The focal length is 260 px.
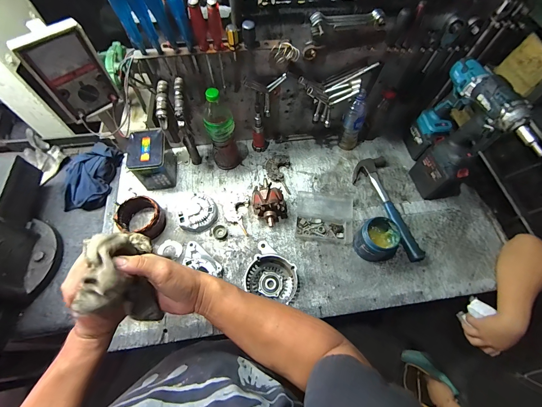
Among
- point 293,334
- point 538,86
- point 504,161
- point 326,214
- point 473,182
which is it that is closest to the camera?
point 293,334

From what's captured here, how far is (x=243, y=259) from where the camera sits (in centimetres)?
70.4

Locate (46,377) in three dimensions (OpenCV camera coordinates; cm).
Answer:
(-31.3, 24.1, 35.7)

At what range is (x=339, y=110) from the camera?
834 millimetres

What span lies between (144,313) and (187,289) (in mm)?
86

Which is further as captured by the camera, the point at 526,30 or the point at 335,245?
the point at 526,30

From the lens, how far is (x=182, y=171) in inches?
32.68

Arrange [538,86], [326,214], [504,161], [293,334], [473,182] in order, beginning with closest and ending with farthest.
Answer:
[293,334] < [326,214] < [538,86] < [504,161] < [473,182]

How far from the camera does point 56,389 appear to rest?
34.6cm

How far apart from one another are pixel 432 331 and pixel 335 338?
0.926 m

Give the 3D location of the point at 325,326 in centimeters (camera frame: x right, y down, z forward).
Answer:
(7.9, 18.0, 37.5)

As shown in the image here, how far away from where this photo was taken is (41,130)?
0.931 meters

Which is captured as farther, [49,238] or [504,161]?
[504,161]

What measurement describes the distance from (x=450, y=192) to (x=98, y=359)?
0.962 m

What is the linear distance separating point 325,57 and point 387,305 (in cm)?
65.6

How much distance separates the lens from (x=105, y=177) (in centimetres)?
79.8

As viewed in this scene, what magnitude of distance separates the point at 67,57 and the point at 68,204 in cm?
44.2

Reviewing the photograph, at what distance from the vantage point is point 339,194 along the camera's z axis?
31.50 inches

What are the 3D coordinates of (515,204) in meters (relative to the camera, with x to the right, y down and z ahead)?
(1.320, 0.004, 1.387)

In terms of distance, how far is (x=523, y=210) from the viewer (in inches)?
53.74

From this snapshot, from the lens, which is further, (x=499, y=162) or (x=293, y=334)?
(x=499, y=162)

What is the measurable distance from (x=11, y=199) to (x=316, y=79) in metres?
0.858

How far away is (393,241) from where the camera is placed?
2.178 ft
